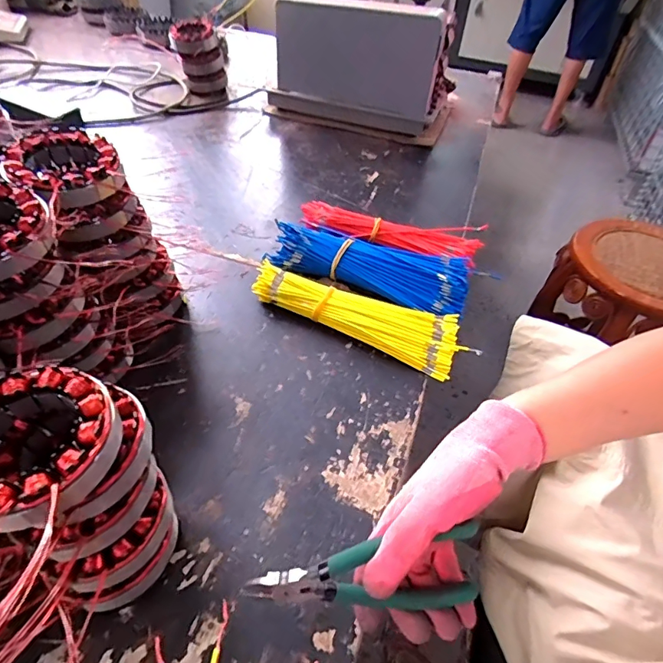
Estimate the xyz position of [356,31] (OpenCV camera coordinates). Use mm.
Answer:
(44, -524, 784)

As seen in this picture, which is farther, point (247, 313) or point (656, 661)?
point (247, 313)

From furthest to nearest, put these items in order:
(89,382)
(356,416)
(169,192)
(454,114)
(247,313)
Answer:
(454,114)
(169,192)
(247,313)
(356,416)
(89,382)

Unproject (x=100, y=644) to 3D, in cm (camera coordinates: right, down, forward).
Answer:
(-15.6, 21.1, 32.0)

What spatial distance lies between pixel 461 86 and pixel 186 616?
1.098m

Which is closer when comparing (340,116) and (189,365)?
(189,365)

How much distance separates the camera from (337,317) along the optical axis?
0.504 metres

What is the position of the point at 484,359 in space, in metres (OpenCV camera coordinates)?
(0.416, 0.073, 1.234)

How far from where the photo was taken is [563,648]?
0.408m

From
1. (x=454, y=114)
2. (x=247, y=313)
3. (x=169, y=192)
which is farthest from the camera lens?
(x=454, y=114)

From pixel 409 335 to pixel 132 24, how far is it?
1172 millimetres

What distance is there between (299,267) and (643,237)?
849 millimetres

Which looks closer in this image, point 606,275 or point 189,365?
point 189,365

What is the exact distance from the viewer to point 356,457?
0.415m

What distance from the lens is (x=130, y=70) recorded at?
1.007m

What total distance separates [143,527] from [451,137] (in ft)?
2.773

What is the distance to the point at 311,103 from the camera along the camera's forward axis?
872mm

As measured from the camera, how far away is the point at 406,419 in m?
0.441

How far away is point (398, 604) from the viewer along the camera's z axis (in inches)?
12.29

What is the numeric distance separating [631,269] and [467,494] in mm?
850

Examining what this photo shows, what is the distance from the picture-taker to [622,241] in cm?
96.5

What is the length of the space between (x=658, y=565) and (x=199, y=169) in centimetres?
77.0

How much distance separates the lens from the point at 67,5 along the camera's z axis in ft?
4.061
